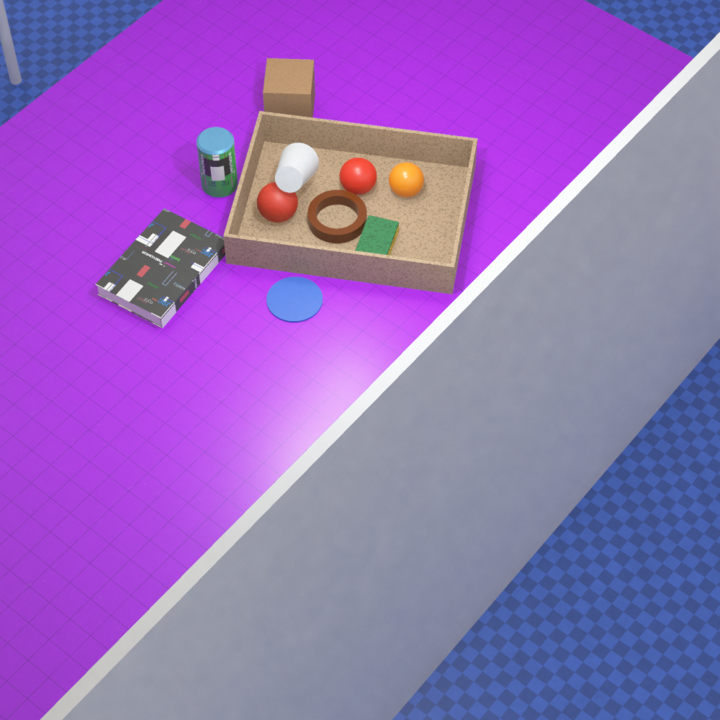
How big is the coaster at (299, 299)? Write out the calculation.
Actual size ≈ 9.5 cm
Endpoints: (266, 299), (322, 299)
Apparent size = 322 - 266 = 56 px
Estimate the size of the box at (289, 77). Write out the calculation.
Actual size ≈ 10.3 cm
Endpoints: (287, 113), (291, 59)
Apparent size = sqrt((291 - 287)^2 + (113 - 59)^2) = 54 px
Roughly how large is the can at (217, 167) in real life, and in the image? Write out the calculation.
Actual size ≈ 12.8 cm
Endpoints: (213, 127), (221, 196)
Apparent size = sqrt((221 - 213)^2 + (196 - 127)^2) = 69 px
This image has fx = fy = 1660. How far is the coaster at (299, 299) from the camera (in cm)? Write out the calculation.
Depth = focal length * actual size / apparent size = 1660 * 9.5 / 56 = 281.6 cm
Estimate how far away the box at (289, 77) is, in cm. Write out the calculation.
Depth = focal length * actual size / apparent size = 1660 * 10.3 / 54 = 316.6 cm
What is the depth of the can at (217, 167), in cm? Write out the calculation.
Depth = focal length * actual size / apparent size = 1660 * 12.8 / 69 = 307.9 cm
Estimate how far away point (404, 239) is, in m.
2.944
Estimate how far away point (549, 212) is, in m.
2.406
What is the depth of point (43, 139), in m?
3.089
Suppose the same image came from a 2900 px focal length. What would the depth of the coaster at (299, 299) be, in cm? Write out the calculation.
Depth = focal length * actual size / apparent size = 2900 * 9.5 / 56 = 492.0 cm
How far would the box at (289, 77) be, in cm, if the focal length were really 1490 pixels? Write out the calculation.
Depth = focal length * actual size / apparent size = 1490 * 10.3 / 54 = 284.2 cm
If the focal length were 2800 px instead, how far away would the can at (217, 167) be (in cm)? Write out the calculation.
Depth = focal length * actual size / apparent size = 2800 * 12.8 / 69 = 519.4 cm
